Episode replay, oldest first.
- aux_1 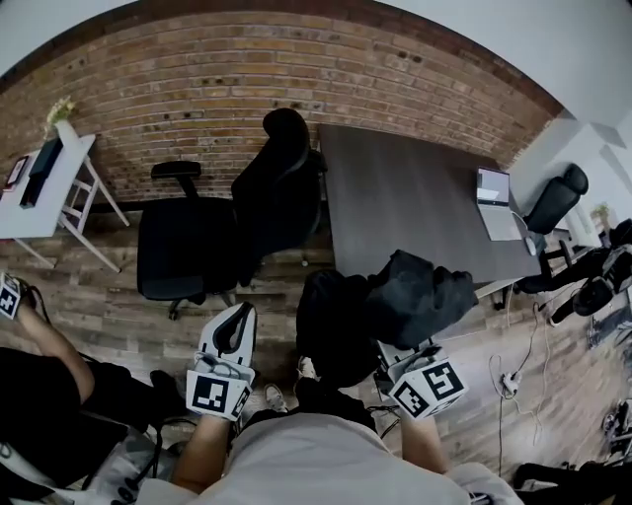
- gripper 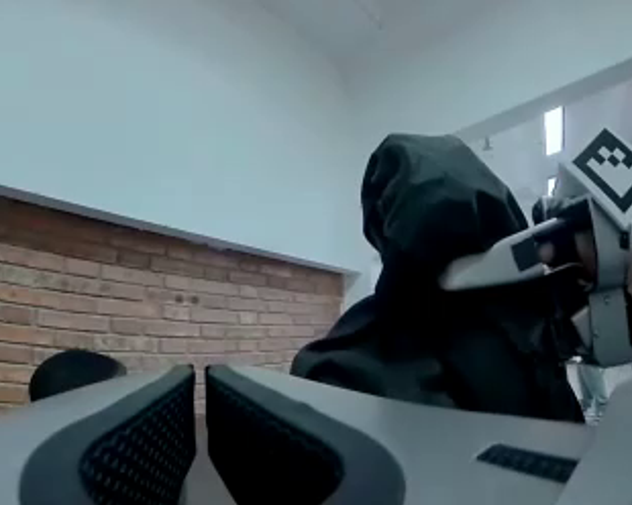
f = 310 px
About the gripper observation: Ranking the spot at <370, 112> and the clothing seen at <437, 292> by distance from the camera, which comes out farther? The spot at <370, 112> is the more distant one.
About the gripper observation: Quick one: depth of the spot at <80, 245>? Approximately 76.5 centimeters.
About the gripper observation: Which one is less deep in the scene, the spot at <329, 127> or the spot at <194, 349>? The spot at <194, 349>, by the look of it.
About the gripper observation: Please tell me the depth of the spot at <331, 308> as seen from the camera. Estimated at 182.1 centimeters.
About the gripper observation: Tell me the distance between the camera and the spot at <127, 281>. Somewhere near 88.5 centimeters.
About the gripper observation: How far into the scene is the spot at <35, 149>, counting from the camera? The depth is 58.0 centimeters.
